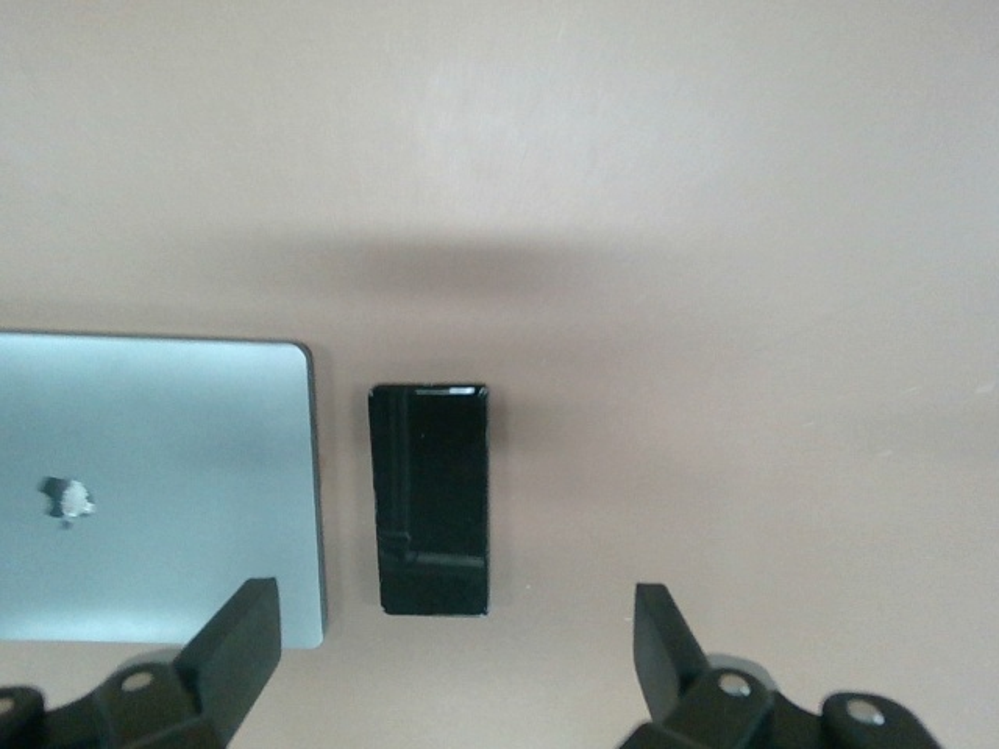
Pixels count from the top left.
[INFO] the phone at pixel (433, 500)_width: 7.1 centimeters
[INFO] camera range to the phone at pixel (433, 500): 37.9 centimeters
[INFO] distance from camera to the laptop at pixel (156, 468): 37.1 centimeters
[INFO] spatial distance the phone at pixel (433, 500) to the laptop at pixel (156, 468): 17.2 centimeters
